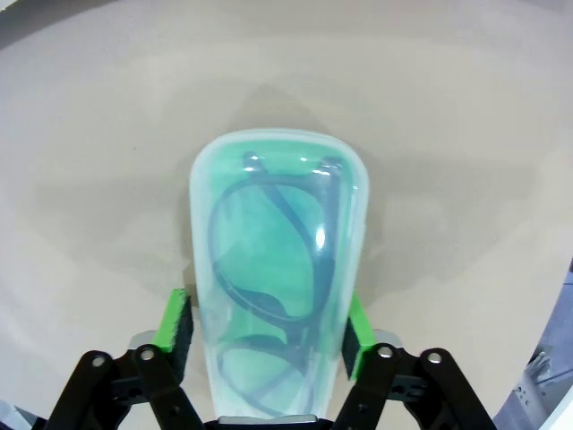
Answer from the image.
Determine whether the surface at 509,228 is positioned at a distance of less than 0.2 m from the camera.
yes
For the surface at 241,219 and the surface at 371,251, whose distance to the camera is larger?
surface at 371,251
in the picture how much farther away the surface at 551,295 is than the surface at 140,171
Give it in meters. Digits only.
0.023
